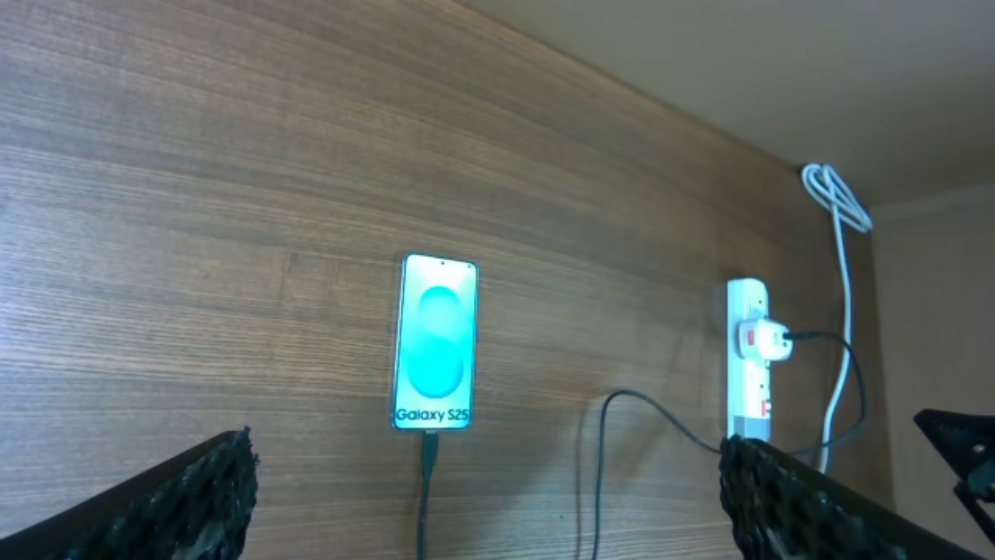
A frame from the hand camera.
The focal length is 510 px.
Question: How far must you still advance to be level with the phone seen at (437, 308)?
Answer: About 30.9 centimetres

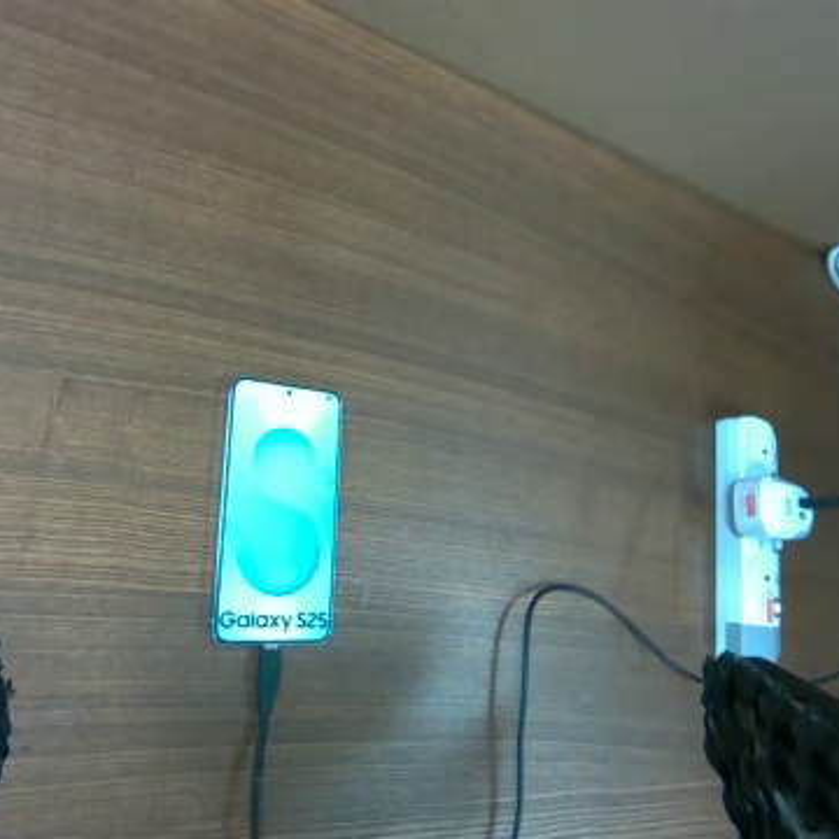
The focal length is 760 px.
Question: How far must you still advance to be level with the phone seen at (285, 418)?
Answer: About 32.4 centimetres

